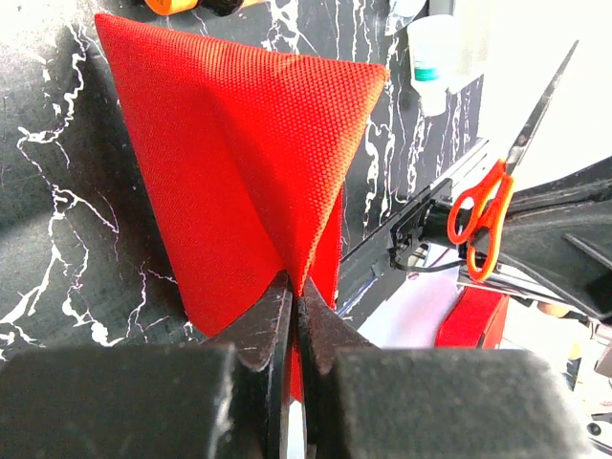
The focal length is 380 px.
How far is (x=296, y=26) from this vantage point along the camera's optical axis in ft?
0.91

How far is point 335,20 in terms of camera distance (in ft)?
1.01

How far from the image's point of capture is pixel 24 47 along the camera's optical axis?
0.16 metres

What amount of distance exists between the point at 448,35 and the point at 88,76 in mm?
356

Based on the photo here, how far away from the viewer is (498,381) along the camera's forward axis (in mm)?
32

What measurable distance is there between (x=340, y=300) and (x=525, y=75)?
0.53m

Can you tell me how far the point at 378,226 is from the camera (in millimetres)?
465

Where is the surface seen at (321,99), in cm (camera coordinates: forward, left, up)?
(10.6, -0.6, 3.7)

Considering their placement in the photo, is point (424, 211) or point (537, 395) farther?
point (424, 211)

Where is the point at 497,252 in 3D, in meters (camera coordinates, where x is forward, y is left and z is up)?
(0.150, -0.080, -0.008)

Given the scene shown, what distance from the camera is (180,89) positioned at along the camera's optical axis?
13.0 centimetres

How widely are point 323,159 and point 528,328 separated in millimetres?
2875

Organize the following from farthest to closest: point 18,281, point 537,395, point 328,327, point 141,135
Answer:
point 18,281 → point 141,135 → point 328,327 → point 537,395

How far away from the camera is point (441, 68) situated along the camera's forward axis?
1.321ft

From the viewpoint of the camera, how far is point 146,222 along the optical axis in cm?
22.3

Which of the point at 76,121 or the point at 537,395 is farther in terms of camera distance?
the point at 76,121

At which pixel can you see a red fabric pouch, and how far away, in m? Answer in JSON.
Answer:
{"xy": [239, 143], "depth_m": 0.119}

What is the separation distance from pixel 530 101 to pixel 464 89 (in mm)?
169
